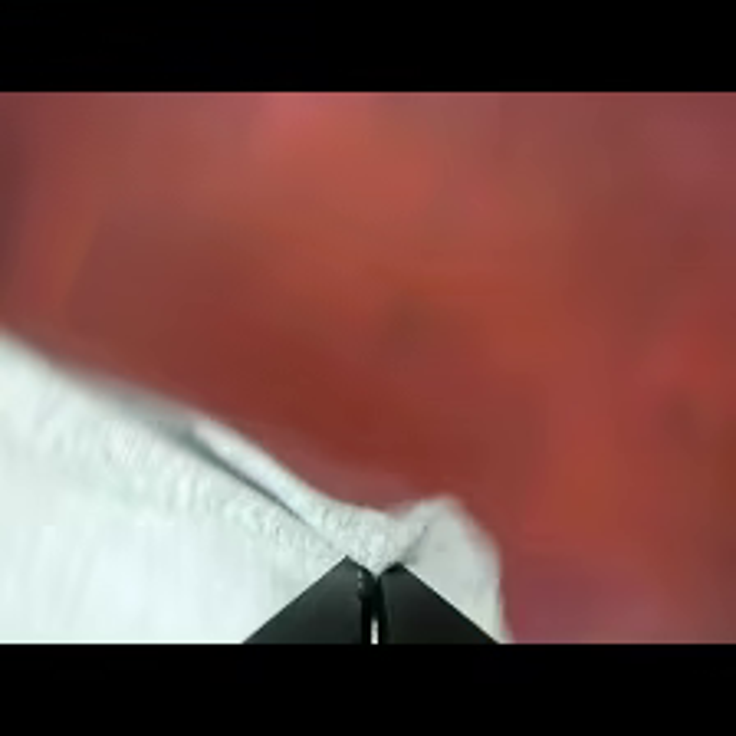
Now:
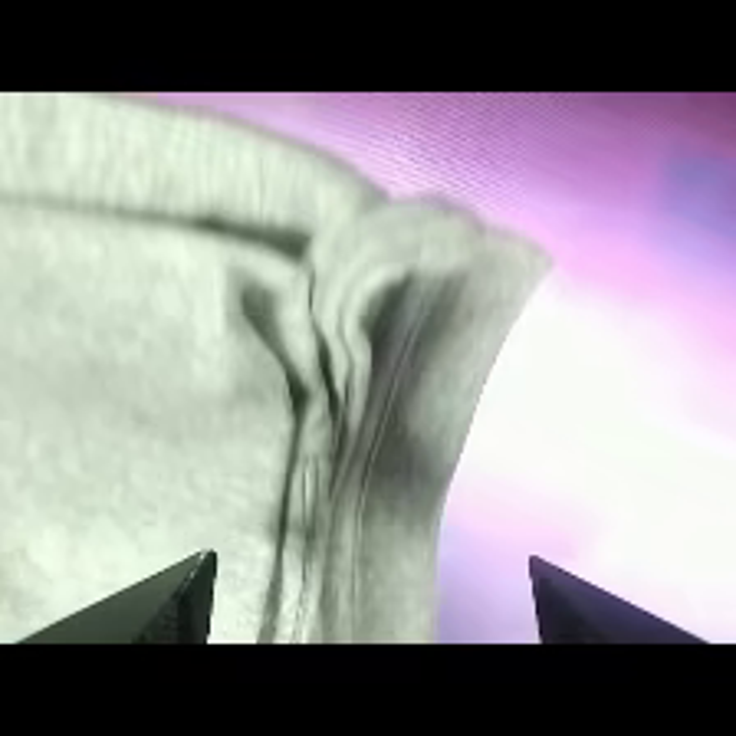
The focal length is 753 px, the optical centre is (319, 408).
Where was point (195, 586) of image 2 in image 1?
on the gripper
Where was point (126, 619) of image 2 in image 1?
on the gripper
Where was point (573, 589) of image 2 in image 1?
on the gripper
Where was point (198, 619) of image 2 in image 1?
on the gripper
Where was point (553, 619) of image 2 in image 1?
on the gripper
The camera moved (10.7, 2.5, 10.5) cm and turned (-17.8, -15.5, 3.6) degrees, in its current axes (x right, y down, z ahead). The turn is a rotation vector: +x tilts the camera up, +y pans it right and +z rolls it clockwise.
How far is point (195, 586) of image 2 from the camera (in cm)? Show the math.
Same point in image 1: it moves with the camera, so can't triangulate
Estimated depth ≈ 17.6 cm
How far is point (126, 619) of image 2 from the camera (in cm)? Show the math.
Same point in image 1: it moves with the camera, so can't triangulate
Estimated depth ≈ 14.6 cm
